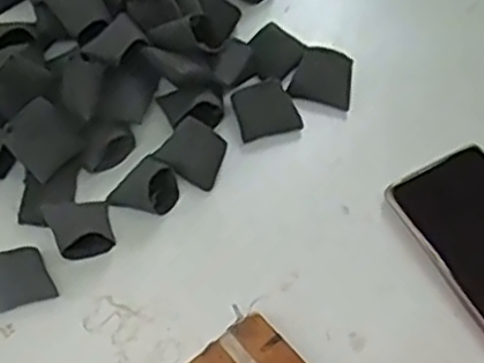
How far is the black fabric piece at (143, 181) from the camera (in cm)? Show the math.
Edges: (153, 156), (109, 205)
True size ~ 4.2 cm
Apparent size = sqrt((153 - 109)**2 + (205 - 156)**2) = 66 px
Focal length ~ 760 px
Distance from the camera = focal length * true size / apparent size = 760 * 4.2 / 66 = 48.4 cm
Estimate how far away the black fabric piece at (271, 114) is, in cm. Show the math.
Edges: (236, 118), (293, 101)
True size ~ 4.0 cm
Apparent size = sqrt((293 - 236)**2 + (118 - 101)**2) = 59 px
Distance from the camera = focal length * true size / apparent size = 760 * 4.0 / 59 = 51.5 cm
